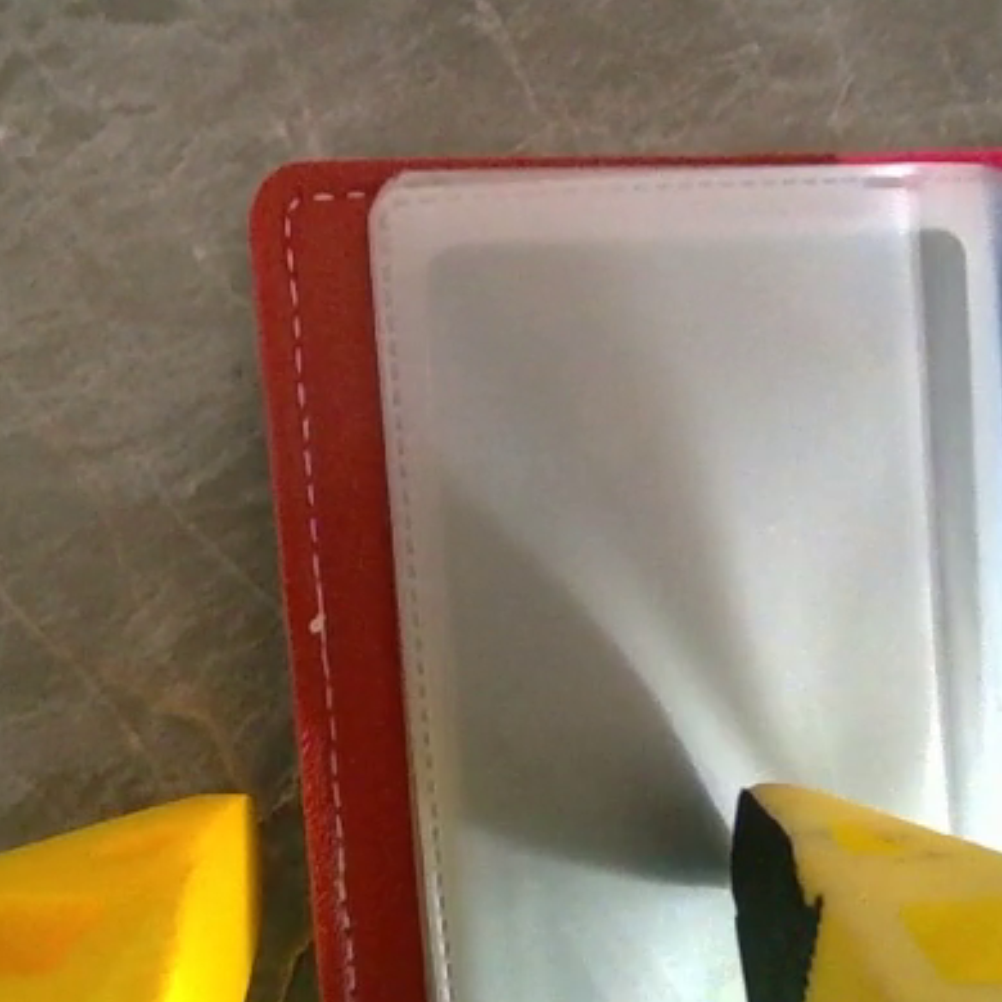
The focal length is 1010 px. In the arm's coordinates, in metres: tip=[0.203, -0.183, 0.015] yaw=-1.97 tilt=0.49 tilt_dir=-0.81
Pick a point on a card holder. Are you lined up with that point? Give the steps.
Card holder: pixel (702, 509)
Spot straight below the gripper: (488, 841)
Gap right in the picture ≈ 0.019 m
Gap up in the picture ≈ 0.031 m
Picture right, in the arm's axes = (cos(yaw), sin(yaw)) = (cos(-1.97), sin(-1.97)) = (-0.389, -0.921)
Picture up, in the arm's axes = (-sin(yaw), cos(yaw)) = (0.921, -0.389)
Move = gap right × picture right + gap up × picture up = 0.019 × (-0.389, -0.921) + 0.031 × (0.921, -0.389) = (0.021, -0.030) m
Goal = tip + move = (0.203, -0.183) + (0.021, -0.030) = (0.224, -0.213) m
Distance to move = √(0.021² + (-0.030)²) = 0.037 m
Lined up (within 0.02 m)? 0.037 ≥ 0.02, so no
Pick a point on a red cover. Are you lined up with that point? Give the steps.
Red cover: pixel (309, 227)
Spot straight below the gripper: (488, 841)
Gap right in the picture ≈ -0.016 m
Gap up in the picture ≈ 0.055 m
Picture right, in the arm's axes = (cos(yaw), sin(yaw)) = (cos(-1.97), sin(-1.97)) = (-0.389, -0.921)
Picture up, in the arm's axes = (-sin(yaw), cos(yaw)) = (0.921, -0.389)
Move = gap right × picture right + gap up × picture up = -0.016 × (-0.389, -0.921) + 0.055 × (0.921, -0.389) = (0.057, -0.007) m
Goal = tip + move = (0.203, -0.183) + (0.057, -0.007) = (0.260, -0.190) m
Distance to move = √(0.057² + (-0.007)²) = 0.057 m
Lined up (within 0.02 m)? 0.057 ≥ 0.02, so no
